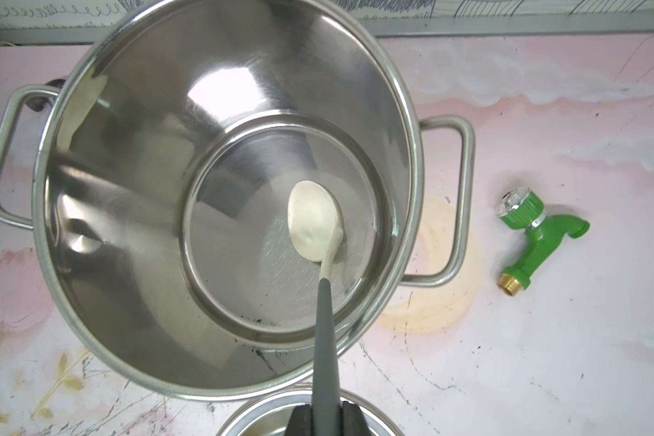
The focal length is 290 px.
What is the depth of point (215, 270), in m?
0.36
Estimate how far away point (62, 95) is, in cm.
20.5
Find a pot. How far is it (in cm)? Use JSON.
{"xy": [114, 202], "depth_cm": 26.0}
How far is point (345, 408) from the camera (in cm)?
8.9
